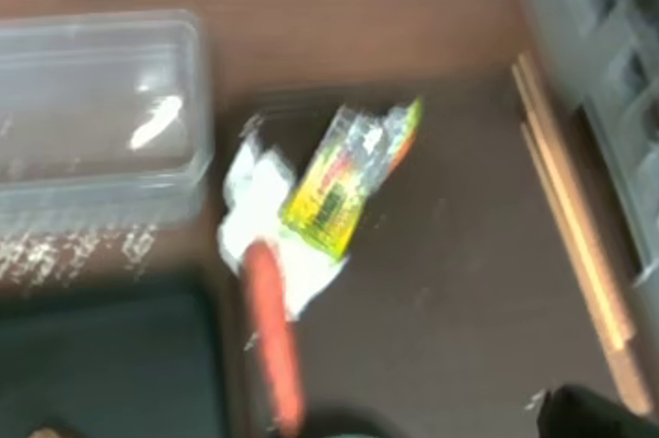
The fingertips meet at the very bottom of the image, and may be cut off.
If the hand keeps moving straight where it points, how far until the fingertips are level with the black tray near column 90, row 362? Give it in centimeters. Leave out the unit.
26.2
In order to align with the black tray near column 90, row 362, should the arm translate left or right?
left
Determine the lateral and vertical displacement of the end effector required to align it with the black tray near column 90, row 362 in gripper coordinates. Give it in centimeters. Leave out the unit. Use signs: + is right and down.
(-11.8, 21.4)
